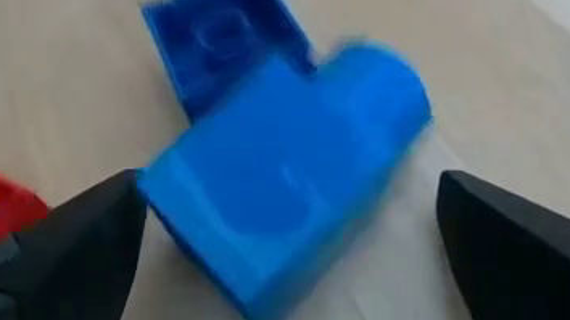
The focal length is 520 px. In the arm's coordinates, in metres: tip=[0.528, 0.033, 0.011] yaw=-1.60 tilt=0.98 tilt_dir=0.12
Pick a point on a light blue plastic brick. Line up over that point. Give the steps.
Light blue plastic brick: at (279, 185)
Where the gripper would land: (292, 187)
Gap right in the picture ≈ -0.001 m
Gap up in the picture ≈ -0.008 m
Picture right, in the arm's axes = (cos(yaw), sin(yaw)) = (cos(-1.60), sin(-1.60)) = (-0.029, -1.000)
Picture up, in the arm's axes = (-sin(yaw), cos(yaw)) = (1.000, -0.029)
Move = gap right × picture right + gap up × picture up = -0.001 × (-0.029, -1.000) + (-0.008) × (1.000, -0.029) = (-0.008, 0.001) m
Target = tip + move = (0.528, 0.033) + (-0.008, 0.001) = (0.520, 0.034) m
Length of the move = √((-0.008)² + 0.001²) = 0.008 m
Lined up to begin with (within 0.02 m)? 0.008 < 0.02, so yes
